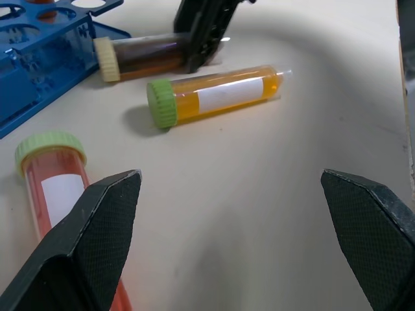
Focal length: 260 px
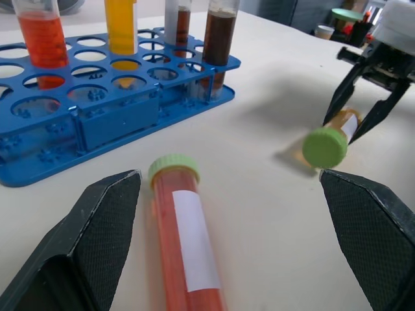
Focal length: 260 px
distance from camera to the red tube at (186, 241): 0.14 m
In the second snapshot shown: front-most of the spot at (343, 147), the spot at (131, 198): the spot at (131, 198)
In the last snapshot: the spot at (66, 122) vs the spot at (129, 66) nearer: the spot at (66, 122)
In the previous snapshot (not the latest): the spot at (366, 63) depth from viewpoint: 0.28 m
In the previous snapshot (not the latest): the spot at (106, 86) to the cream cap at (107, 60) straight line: 0.03 m
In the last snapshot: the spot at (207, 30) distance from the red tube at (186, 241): 0.21 m
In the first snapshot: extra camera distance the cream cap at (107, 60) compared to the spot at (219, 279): 0.07 m
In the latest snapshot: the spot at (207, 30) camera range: 0.26 m
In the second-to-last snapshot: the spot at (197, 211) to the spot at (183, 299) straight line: 0.05 m
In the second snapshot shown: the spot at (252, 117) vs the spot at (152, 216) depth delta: 0.12 m
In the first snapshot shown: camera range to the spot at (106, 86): 0.23 m
